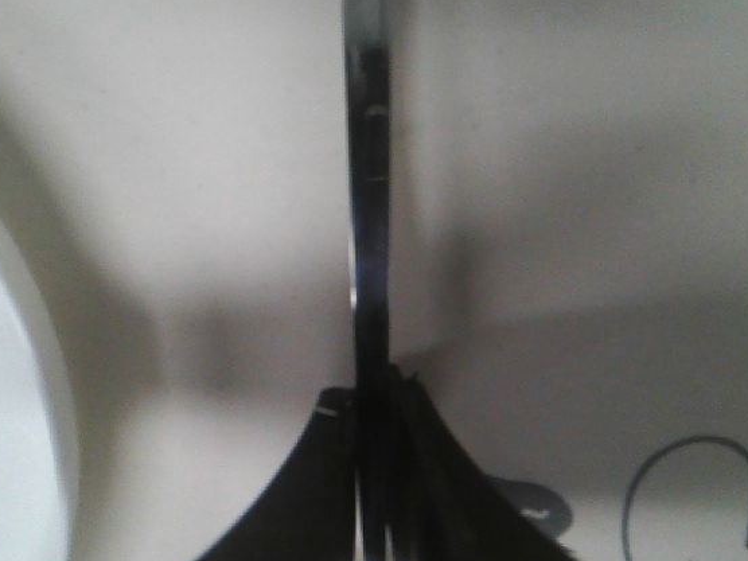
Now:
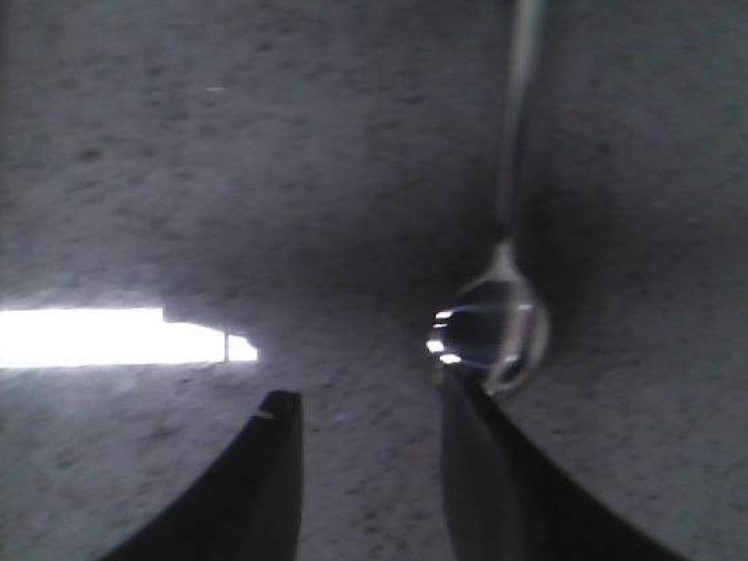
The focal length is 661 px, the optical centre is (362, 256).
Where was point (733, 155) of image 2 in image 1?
out of view
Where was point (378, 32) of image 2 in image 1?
out of view
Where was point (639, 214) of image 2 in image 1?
out of view
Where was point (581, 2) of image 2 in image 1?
out of view
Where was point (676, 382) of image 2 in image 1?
out of view
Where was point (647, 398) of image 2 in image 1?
out of view
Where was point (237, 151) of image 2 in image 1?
out of view
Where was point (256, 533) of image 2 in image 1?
on the gripper
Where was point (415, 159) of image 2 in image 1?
out of view
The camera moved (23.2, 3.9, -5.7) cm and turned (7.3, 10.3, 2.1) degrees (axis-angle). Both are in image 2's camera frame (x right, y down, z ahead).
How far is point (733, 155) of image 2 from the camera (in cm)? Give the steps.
In image 1: out of view, so can't triangulate
Depth by eye ≈ 21.9 cm
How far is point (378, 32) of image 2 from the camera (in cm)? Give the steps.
In image 1: out of view, so can't triangulate
Depth by eye ≈ 20.3 cm
